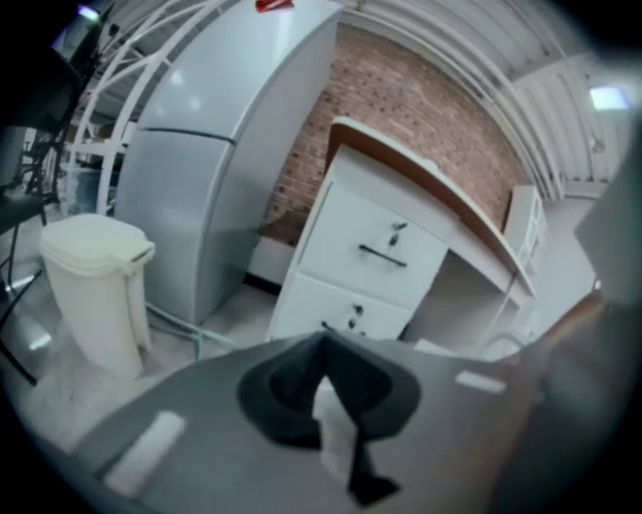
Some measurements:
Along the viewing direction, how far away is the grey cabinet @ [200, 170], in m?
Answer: 0.296
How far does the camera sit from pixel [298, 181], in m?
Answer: 0.857
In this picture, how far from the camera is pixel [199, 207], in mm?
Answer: 322
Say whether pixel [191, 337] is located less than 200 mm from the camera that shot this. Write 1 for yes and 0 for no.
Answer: 0
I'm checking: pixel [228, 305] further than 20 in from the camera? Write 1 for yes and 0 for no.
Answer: 1
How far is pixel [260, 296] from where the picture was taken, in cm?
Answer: 88.4
